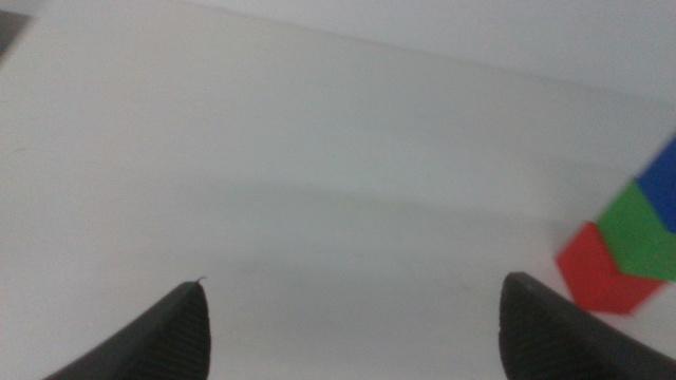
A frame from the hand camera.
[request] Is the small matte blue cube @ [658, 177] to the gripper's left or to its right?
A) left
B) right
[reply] B)
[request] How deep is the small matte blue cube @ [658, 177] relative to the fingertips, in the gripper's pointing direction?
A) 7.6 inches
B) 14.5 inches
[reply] A)
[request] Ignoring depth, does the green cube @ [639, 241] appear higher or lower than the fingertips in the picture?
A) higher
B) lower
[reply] A)
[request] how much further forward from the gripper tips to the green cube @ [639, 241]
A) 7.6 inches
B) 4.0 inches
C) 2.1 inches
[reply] A)
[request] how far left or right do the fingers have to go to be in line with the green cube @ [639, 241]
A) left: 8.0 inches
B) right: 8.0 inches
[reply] B)
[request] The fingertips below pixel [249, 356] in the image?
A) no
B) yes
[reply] A)
